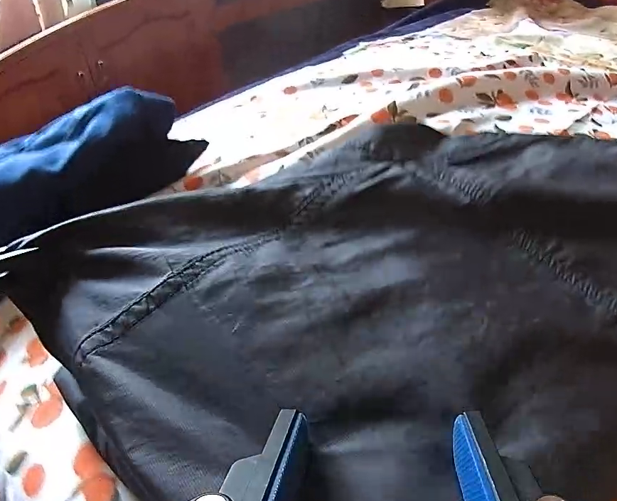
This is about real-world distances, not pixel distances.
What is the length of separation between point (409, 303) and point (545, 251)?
0.07 metres

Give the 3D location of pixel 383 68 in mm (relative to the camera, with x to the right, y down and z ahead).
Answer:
(103, -277, 617)

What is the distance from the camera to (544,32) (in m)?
0.86

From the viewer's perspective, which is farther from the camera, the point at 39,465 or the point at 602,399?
the point at 39,465

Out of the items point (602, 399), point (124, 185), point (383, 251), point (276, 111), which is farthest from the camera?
point (276, 111)

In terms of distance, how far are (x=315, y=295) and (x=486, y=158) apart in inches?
5.34

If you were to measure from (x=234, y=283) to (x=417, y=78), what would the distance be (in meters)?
0.52

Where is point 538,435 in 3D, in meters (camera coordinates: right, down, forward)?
(0.069, 0.055, 0.111)

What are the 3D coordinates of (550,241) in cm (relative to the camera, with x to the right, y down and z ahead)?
(10.7, -0.7, 17.6)

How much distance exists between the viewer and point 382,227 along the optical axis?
193mm

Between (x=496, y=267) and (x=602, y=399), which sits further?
(x=496, y=267)

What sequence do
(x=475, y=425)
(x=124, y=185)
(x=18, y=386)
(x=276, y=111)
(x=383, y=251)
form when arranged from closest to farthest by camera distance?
(x=475, y=425) < (x=383, y=251) < (x=18, y=386) < (x=124, y=185) < (x=276, y=111)

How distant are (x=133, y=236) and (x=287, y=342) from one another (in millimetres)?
96

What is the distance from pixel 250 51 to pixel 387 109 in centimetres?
93.6

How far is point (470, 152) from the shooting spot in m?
0.24

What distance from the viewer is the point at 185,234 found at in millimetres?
197

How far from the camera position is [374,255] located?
17.8 cm

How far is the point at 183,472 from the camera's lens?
117 mm

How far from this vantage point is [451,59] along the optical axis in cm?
71.2

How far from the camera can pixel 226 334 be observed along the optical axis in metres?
0.15

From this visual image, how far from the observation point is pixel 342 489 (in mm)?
104

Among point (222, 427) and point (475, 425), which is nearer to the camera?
point (475, 425)

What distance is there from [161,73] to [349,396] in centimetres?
115.0
